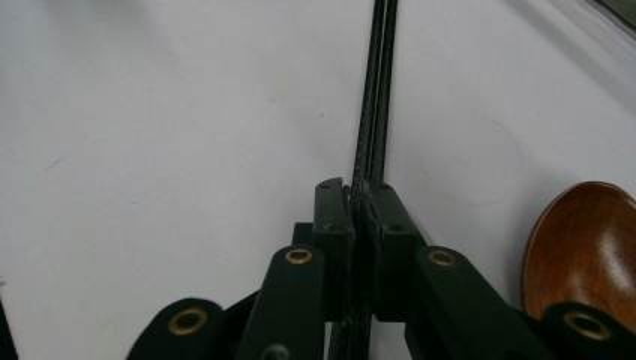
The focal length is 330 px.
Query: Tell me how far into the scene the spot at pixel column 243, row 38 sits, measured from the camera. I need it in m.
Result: 0.148 m.
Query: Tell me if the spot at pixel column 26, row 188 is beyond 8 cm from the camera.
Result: Yes.
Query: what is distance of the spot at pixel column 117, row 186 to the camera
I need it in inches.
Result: 4.9 in.
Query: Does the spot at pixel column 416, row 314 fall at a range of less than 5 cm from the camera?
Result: No.
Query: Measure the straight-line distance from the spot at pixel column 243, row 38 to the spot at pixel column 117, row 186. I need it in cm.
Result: 8.3 cm.
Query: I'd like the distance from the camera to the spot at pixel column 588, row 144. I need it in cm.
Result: 12.6 cm.
